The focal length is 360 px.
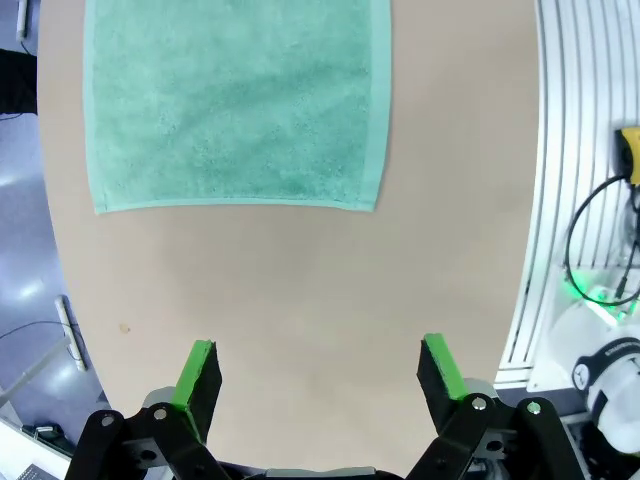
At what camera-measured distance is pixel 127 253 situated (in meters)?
0.408

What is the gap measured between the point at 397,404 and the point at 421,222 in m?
0.239

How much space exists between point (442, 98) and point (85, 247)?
0.462 metres

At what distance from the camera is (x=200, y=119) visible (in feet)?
1.107

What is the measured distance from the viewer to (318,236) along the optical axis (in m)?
0.364

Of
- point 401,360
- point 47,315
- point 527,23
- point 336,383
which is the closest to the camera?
point 527,23

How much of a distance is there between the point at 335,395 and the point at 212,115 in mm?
357

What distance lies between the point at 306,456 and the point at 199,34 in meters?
0.570

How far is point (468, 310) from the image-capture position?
36.8cm

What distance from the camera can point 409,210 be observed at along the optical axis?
0.342m

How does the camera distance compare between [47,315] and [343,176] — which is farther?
[47,315]

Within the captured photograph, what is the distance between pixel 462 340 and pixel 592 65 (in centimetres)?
43.1

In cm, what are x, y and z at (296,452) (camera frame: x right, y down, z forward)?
(-3.4, 31.1, 48.7)

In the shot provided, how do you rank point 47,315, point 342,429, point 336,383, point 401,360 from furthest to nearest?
point 47,315
point 342,429
point 336,383
point 401,360

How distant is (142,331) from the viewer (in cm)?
44.7

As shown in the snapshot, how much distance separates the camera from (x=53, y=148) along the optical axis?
14.82 inches

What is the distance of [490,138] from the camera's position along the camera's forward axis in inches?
12.01

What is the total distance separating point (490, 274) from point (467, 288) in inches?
1.13

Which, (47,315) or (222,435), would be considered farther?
(47,315)

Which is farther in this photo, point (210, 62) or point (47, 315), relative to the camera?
point (47, 315)

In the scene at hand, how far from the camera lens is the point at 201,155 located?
351 mm

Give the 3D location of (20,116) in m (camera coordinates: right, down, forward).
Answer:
(-1.534, -0.668, 1.319)

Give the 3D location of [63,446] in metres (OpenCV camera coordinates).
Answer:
(-2.087, 1.635, 2.103)
